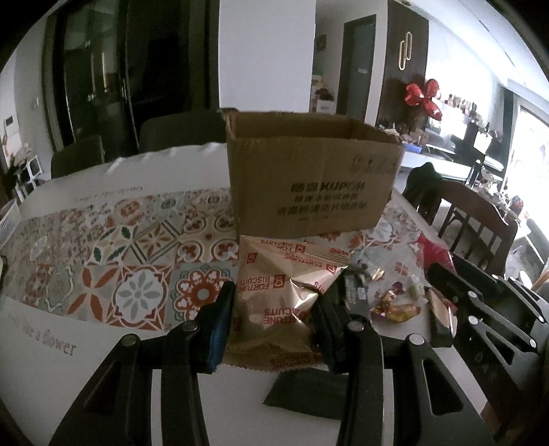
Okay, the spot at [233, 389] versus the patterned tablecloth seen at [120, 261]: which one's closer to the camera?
spot at [233, 389]
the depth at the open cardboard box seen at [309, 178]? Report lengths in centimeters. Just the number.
23.7
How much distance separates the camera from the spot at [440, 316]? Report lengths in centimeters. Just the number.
19.2
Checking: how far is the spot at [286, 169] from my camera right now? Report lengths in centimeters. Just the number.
22.3
